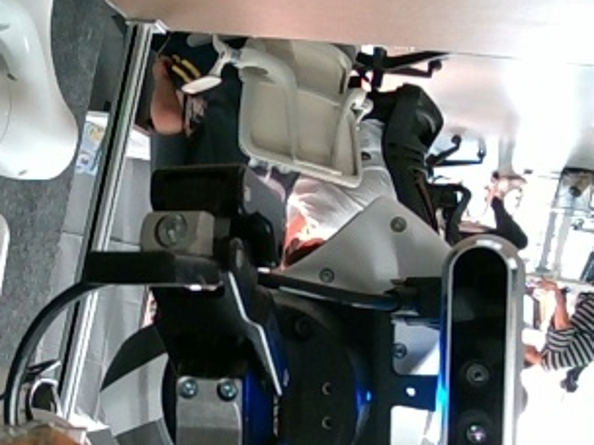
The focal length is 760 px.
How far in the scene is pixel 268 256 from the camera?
28.0cm

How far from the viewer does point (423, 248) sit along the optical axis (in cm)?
30.0

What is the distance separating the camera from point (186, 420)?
27.6 centimetres

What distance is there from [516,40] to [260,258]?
1.14 meters

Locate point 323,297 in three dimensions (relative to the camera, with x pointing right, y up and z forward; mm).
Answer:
(9, -29, 293)

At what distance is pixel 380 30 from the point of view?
4.444 ft

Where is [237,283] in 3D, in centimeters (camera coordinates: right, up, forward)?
(-2.0, -2.1, 25.7)

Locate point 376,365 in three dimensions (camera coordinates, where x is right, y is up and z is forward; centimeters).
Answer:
(2.9, -5.5, 29.2)

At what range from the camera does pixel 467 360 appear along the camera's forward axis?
0.26 meters

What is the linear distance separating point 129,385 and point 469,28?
1.10 meters

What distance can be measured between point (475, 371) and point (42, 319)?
17.2cm

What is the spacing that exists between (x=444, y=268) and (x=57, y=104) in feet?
2.29

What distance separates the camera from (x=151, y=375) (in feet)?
1.00

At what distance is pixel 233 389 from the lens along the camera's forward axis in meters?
0.27

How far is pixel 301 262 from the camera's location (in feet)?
1.00

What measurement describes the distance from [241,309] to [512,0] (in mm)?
1018

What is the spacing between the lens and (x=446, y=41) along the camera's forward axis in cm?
136.5
